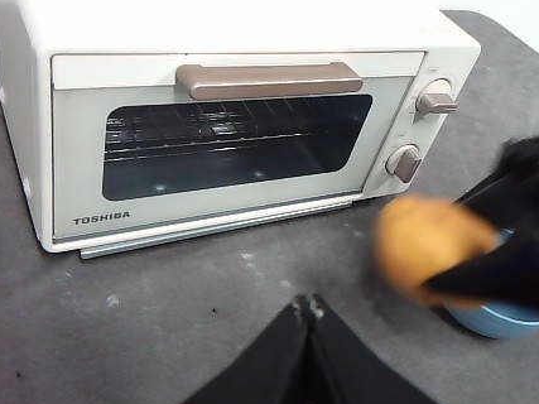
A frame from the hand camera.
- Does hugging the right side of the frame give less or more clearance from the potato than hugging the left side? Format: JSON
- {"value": "less"}
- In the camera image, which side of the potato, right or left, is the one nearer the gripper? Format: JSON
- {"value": "left"}
